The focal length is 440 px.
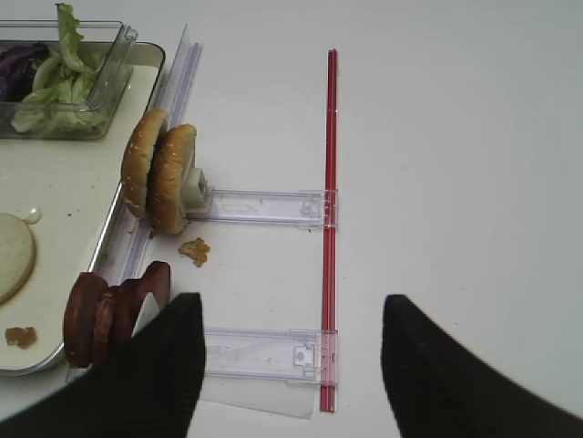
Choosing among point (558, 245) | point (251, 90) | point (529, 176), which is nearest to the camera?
point (558, 245)

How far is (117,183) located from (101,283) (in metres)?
0.14

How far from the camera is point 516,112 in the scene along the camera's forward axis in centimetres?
46.6

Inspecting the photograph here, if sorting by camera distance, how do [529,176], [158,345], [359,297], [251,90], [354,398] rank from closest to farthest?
[158,345] < [354,398] < [359,297] < [529,176] < [251,90]

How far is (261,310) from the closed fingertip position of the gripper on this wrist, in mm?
234

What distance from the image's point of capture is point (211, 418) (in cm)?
30.3

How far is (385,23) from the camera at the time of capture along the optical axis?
22.08 inches

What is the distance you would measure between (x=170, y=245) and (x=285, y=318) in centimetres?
11.9

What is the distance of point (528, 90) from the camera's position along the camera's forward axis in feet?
1.59

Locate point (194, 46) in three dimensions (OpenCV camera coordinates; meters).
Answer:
(-0.120, -0.192, 0.540)

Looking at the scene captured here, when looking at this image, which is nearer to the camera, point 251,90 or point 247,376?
point 247,376

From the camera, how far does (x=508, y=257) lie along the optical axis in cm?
37.0

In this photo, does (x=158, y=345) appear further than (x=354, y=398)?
No

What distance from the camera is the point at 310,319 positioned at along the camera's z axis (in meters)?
0.34

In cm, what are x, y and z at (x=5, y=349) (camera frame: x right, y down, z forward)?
(-21.3, 10.6, 33.0)

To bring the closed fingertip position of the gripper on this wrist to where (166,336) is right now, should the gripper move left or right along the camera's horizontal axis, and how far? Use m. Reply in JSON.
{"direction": "left", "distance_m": 0.026}

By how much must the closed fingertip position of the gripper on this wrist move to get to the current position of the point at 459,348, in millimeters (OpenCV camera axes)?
(33, -5, -30)

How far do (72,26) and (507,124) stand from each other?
0.45m

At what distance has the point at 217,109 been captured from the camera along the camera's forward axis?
477 millimetres

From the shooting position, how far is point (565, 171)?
42.0 cm

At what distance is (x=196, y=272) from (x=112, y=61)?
241mm

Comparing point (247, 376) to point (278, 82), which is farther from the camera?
point (278, 82)

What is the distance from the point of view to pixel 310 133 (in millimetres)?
454

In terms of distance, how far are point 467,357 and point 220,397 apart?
10.32 inches

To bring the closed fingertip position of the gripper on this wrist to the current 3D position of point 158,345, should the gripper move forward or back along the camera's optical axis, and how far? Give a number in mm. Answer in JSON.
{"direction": "back", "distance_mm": 31}

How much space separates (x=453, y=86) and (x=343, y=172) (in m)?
0.17

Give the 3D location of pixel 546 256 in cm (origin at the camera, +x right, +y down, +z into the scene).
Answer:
(20.8, 4.2, 36.9)
